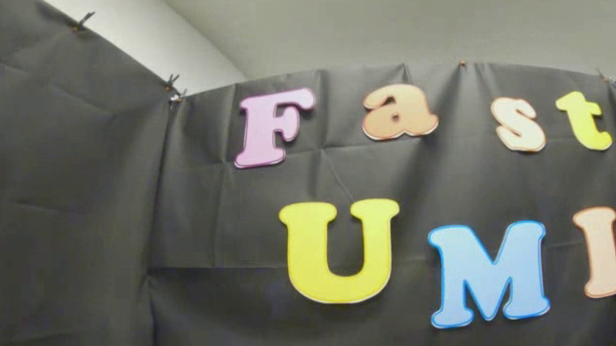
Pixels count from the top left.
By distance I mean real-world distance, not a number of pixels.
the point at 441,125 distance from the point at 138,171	1.071 m
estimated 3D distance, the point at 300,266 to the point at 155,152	0.784 m
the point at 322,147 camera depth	1.046 m
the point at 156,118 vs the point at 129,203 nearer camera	the point at 129,203
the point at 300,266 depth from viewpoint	0.850 m
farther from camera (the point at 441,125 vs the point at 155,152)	the point at 155,152
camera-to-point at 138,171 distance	1.051 m
